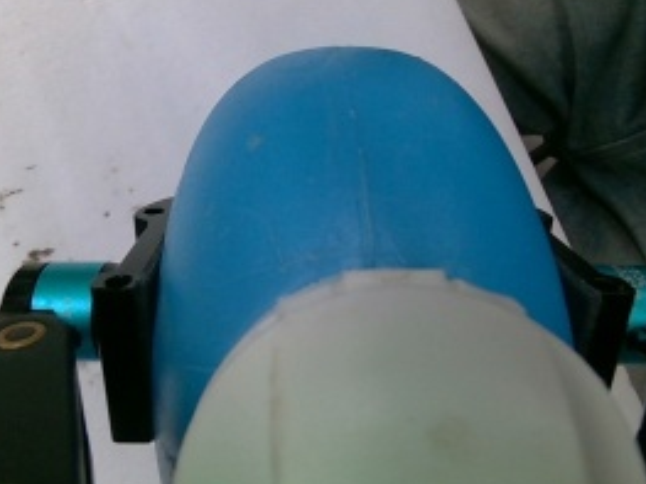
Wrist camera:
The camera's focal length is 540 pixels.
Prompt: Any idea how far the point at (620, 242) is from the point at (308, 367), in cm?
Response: 36.6

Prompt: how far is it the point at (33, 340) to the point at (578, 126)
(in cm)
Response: 39.6

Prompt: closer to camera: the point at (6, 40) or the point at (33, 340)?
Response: point at (33, 340)

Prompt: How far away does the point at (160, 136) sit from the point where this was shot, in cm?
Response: 25.5

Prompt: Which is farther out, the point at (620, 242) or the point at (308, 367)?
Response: point at (620, 242)

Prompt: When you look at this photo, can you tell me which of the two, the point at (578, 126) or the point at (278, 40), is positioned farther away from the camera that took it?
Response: point at (578, 126)

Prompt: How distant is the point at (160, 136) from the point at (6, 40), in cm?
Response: 9.2

